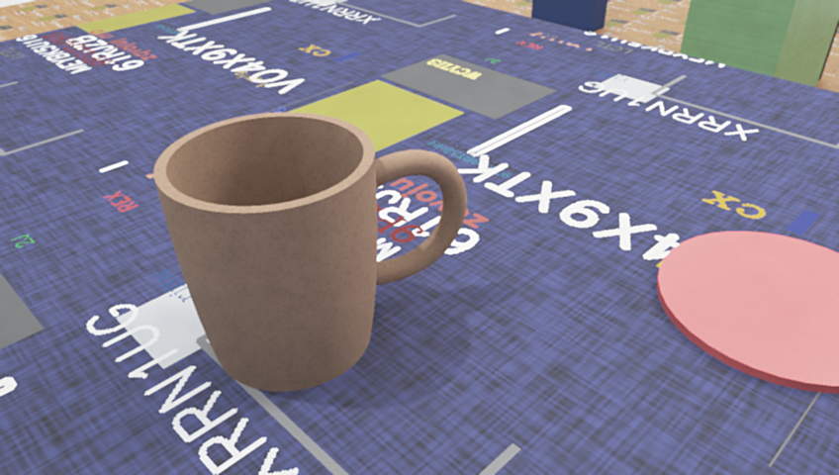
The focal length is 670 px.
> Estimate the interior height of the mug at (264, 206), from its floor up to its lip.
about 3.1 inches
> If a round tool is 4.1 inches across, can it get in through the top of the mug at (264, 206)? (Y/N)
N
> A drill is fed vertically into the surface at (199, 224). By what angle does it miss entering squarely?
about 90 degrees
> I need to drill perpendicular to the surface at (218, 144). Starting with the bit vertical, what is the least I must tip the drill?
about 90 degrees
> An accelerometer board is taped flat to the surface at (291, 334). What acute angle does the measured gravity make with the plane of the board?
about 5 degrees
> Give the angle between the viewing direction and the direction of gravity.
about 56 degrees
